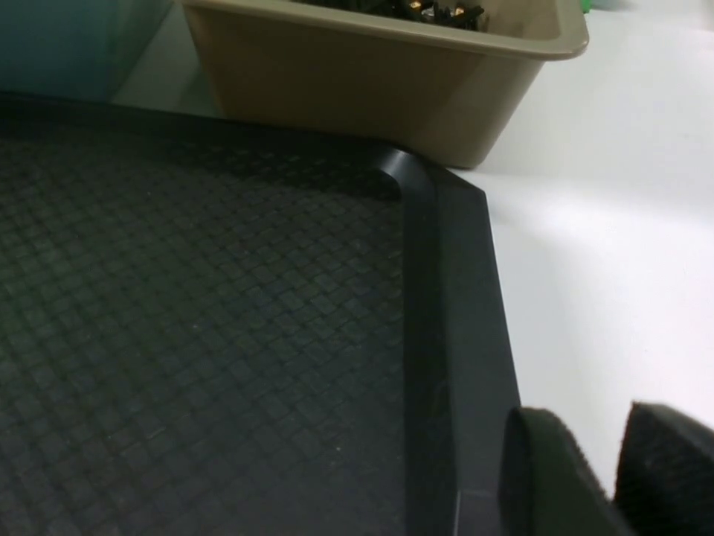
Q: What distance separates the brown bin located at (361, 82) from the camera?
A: 0.369 m
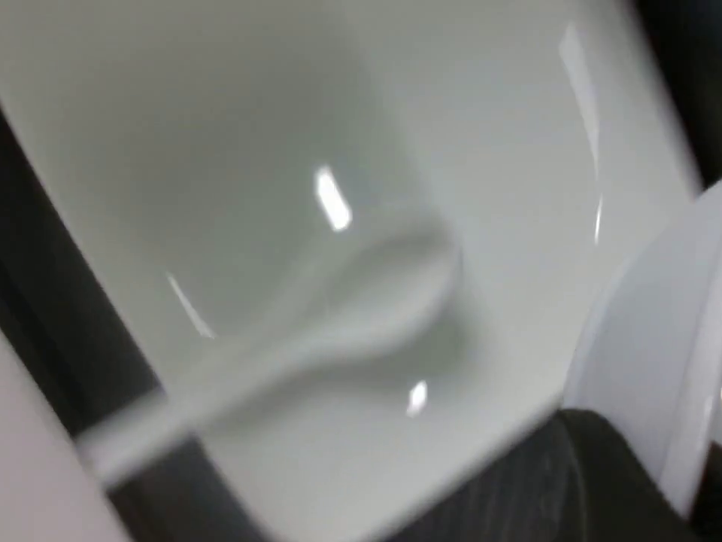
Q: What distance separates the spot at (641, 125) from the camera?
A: 0.324 m
